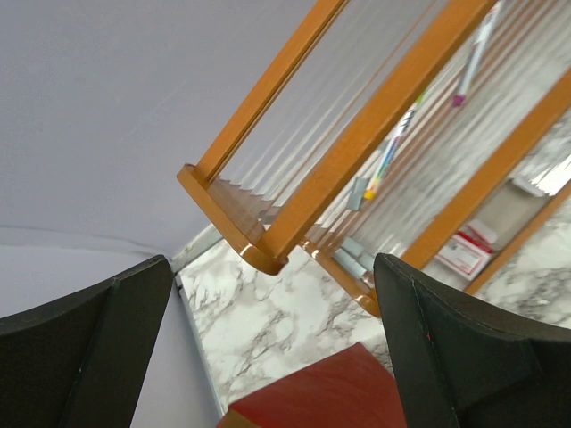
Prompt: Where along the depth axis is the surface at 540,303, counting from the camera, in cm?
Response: Depth: 37.7 cm.

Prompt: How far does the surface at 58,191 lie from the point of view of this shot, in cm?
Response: Roughly 43.3 cm.

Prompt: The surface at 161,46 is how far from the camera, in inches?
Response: Somewhere near 13.2 in.

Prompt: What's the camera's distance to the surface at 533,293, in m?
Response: The camera is 0.382 m from the surface at 533,293.

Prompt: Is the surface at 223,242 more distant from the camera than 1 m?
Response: No.

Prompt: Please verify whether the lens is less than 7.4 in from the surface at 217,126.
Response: No.

